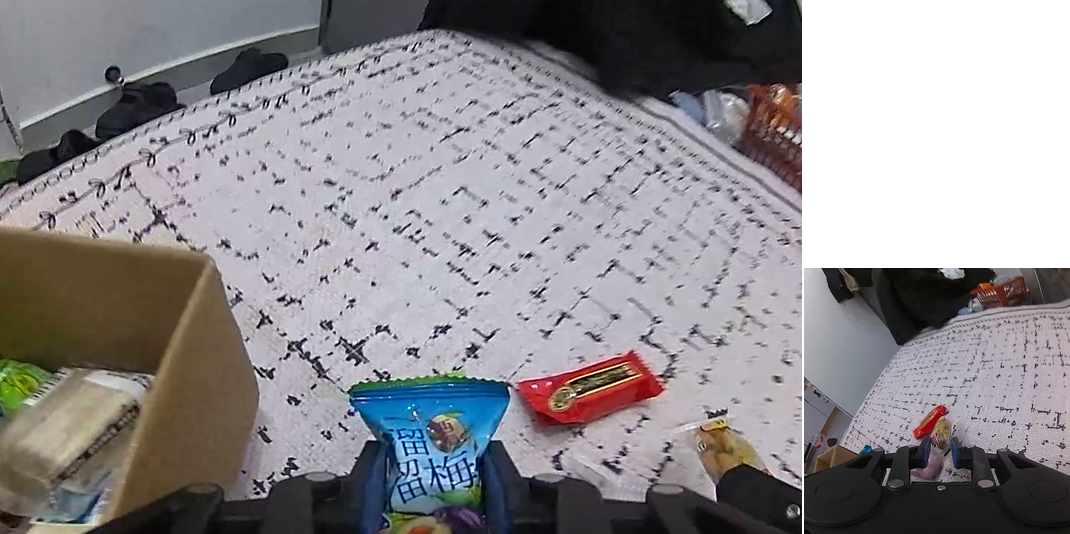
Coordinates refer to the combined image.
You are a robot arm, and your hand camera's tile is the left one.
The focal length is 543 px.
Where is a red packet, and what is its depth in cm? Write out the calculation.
Position in the image: (591, 397)
Endpoints: (584, 366), (598, 419)
Size in pixels = √((598 - 584)² + (419 - 366)²) = 55 px
True size ≈ 2.7 cm
Distance = focal length × true size / size in pixels = 543 × 2.7 / 55 = 26.7 cm
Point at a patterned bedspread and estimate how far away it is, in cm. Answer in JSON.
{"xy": [478, 203], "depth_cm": 34.2}
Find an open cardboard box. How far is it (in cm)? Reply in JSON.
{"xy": [77, 305], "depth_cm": 17.5}
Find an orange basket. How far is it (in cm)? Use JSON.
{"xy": [798, 145], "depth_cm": 44.0}
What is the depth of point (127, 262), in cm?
15.6
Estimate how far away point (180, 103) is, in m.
1.189
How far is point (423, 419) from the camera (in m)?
0.143
